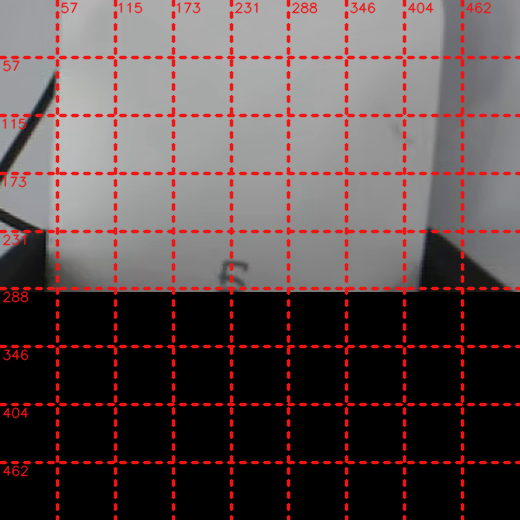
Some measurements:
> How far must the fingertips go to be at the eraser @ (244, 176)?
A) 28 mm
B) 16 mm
A
